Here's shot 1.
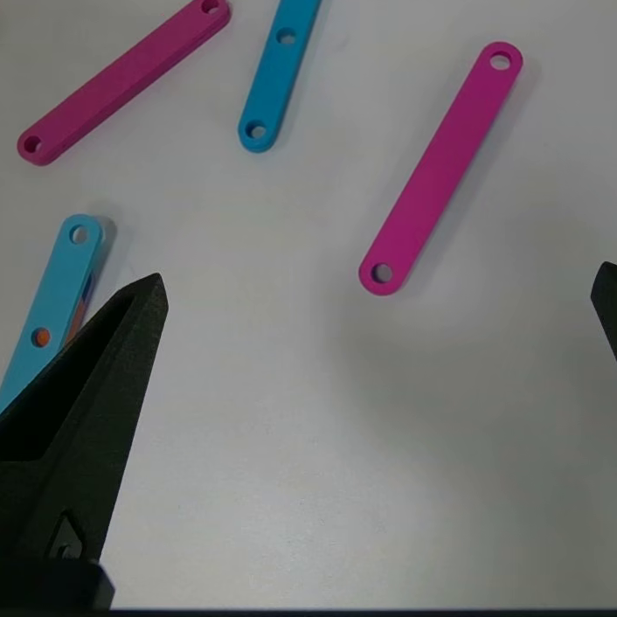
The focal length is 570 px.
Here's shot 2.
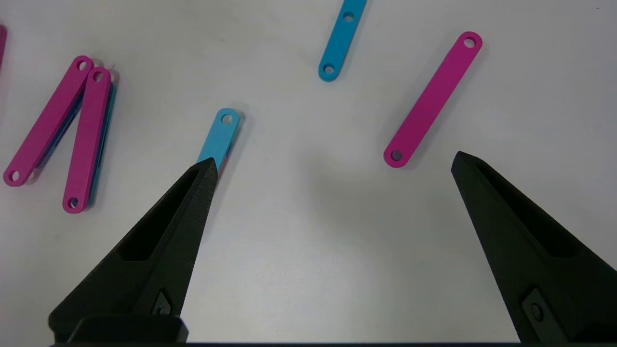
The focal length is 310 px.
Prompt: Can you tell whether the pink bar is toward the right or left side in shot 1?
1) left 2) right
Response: 2

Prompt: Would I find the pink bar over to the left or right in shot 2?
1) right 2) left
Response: 2

